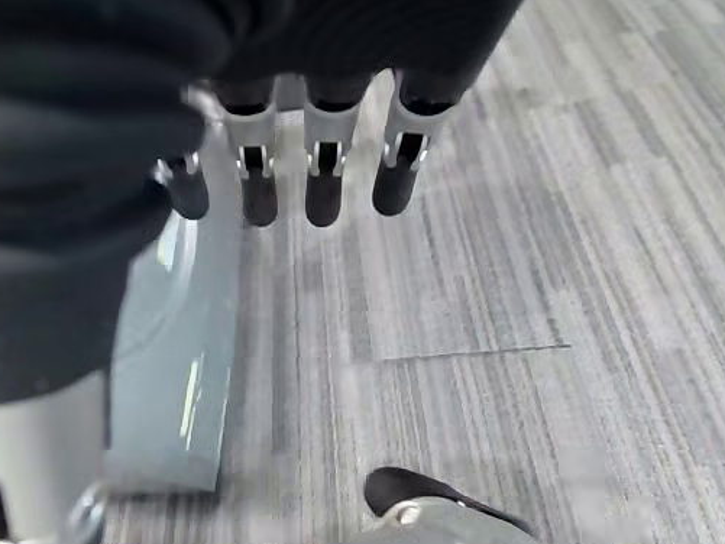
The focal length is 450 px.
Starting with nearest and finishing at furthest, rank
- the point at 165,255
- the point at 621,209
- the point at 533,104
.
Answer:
the point at 165,255 → the point at 621,209 → the point at 533,104

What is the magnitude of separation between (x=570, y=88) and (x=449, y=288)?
1.419 feet

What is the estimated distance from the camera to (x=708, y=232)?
628 millimetres

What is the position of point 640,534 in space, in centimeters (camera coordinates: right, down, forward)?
(27.2, 25.9, 45.3)

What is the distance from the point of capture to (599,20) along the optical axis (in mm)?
906

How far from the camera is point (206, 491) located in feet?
1.689

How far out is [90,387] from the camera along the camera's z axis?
0.251 ft

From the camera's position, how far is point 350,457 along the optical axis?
0.527 m

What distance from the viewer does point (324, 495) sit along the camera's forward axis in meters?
0.510

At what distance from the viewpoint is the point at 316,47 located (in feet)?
0.251

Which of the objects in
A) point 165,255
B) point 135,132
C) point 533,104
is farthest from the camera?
point 533,104

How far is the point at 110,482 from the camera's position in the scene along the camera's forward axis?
412 mm

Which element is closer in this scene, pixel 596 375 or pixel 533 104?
pixel 596 375

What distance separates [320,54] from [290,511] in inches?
21.18

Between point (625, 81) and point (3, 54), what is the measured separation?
0.930 metres

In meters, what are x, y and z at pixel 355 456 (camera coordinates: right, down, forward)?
(-0.009, 0.222, 0.527)

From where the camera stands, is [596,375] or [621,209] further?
[621,209]

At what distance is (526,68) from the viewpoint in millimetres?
858

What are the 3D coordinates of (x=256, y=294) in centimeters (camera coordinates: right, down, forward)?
(-16.1, 3.4, 67.3)

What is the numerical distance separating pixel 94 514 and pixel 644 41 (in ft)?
3.388

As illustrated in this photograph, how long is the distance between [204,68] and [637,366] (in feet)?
1.953

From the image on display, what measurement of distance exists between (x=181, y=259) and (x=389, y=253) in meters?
0.308

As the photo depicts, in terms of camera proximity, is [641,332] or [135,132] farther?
[641,332]
